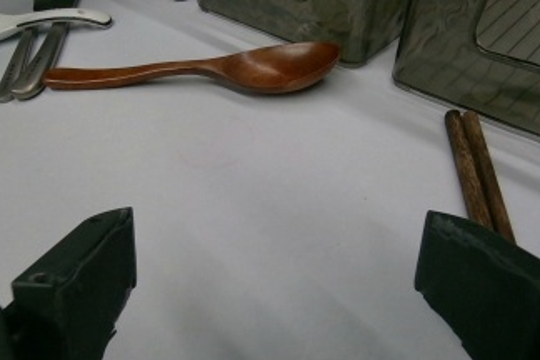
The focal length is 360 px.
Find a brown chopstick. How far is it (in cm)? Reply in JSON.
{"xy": [484, 200], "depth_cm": 14.1}
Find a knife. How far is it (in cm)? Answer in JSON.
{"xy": [27, 87], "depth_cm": 22.4}
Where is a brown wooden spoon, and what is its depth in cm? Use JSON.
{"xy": [282, 69], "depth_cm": 19.2}
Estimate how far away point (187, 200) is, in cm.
16.1
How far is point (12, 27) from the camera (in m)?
0.273
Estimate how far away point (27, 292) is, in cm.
6.0
